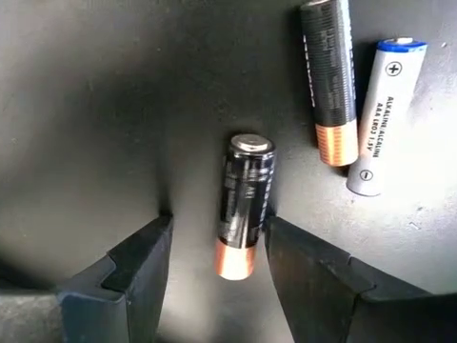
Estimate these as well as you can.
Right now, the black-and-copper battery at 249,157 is three centimetres from the gripper tips.
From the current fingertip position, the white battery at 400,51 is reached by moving four centimetres to the right, six centimetres up and two centimetres back.
